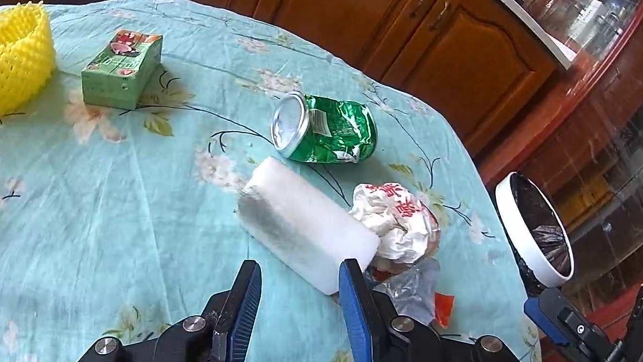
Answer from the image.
**Question:** If the green juice carton seen at (116, 76) is the target, which direction of camera turn would worsen the aim, left or right?
**Answer:** Right

**Question:** Measuring sideways from the green juice carton seen at (116, 76), which edge of the frame, right or left, could a ruler reach only in the longest distance?
**Answer:** Right

